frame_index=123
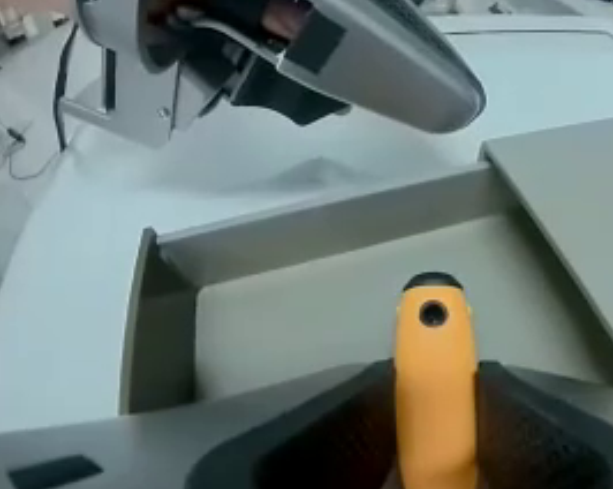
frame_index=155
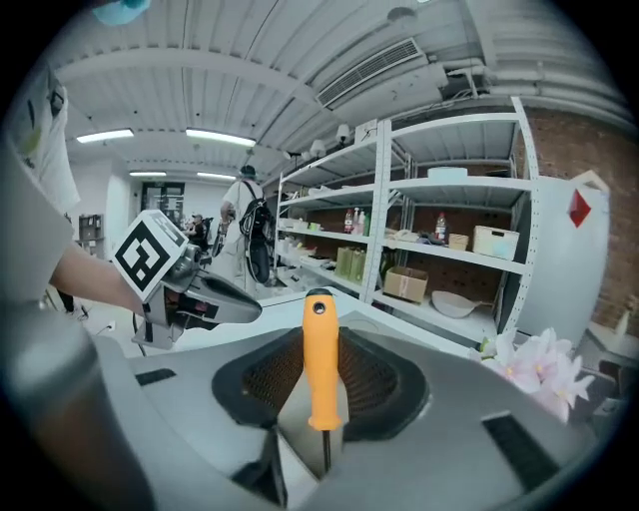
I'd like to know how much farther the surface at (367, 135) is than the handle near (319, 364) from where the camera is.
1036mm

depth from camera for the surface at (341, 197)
1525mm

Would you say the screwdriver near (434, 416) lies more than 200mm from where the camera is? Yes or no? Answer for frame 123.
no

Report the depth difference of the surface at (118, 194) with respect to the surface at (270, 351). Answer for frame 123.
87mm

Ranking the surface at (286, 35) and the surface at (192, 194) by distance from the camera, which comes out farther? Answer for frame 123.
the surface at (192, 194)

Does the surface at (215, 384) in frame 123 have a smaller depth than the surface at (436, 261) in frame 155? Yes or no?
yes

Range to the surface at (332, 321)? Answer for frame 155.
104mm

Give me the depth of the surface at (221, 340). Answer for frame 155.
291mm

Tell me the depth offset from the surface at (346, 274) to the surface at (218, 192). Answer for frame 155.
3291mm

